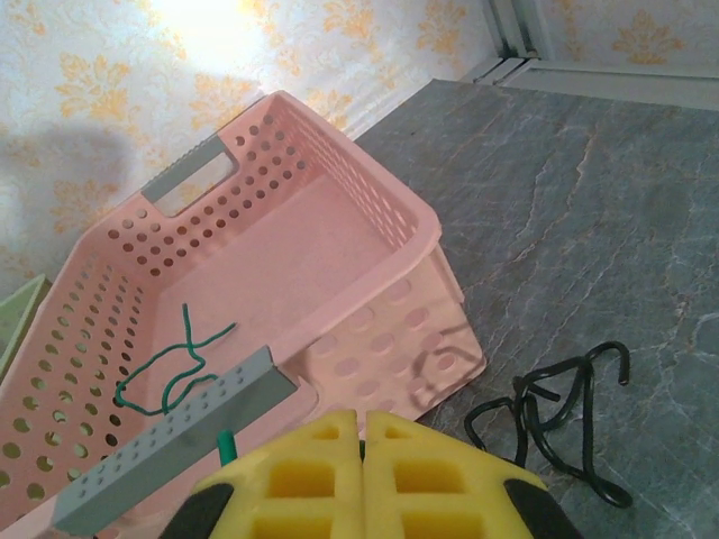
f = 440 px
depth of pixel x=245, y=192 Answer: 0.385 meters
I want to know how far pixel x=172, y=199 is from the camera. Answer: 0.374 meters
Distance from camera to pixel x=470, y=88: does it exceed 0.7 meters? Yes or no? Answer: no
Checking: how far is pixel x=51, y=151 from my camera right now? Answer: 0.337 meters
Say the depth of pixel x=133, y=444. Answer: 0.129 meters
Pixel x=200, y=265 and pixel x=35, y=370: which of them is farther from the lens? Answer: pixel x=200, y=265
Give the 3D distance separating pixel x=172, y=199 and pixel x=470, y=88. Answer: 0.276 meters
